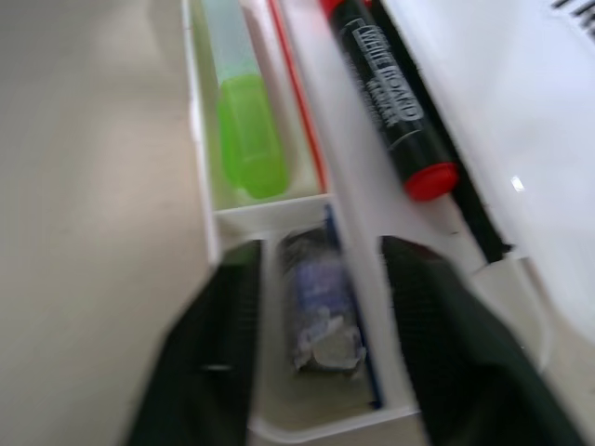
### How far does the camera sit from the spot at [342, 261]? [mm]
112mm or so.

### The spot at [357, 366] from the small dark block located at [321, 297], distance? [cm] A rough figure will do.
2cm or so.

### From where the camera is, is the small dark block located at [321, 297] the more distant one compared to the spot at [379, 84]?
No

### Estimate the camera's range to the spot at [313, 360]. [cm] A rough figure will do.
Approximately 10cm.

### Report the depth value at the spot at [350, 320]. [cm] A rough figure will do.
Roughly 10cm.

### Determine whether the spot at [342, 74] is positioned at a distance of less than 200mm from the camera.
Yes

